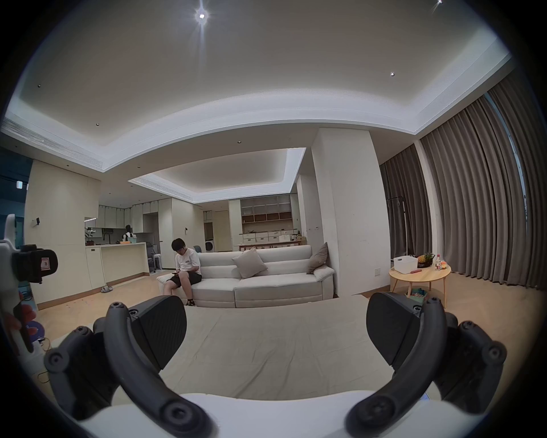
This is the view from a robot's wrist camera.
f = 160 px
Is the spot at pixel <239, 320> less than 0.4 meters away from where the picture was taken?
No

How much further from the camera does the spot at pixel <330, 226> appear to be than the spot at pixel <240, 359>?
Something like 1.56 meters.

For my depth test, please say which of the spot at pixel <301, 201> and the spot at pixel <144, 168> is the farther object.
The more distant is the spot at pixel <301, 201>.

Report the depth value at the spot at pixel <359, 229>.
Around 1.86 meters.

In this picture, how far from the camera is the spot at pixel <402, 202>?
2.77 meters, roughly.

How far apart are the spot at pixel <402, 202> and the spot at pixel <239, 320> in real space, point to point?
Close to 3.70 meters.

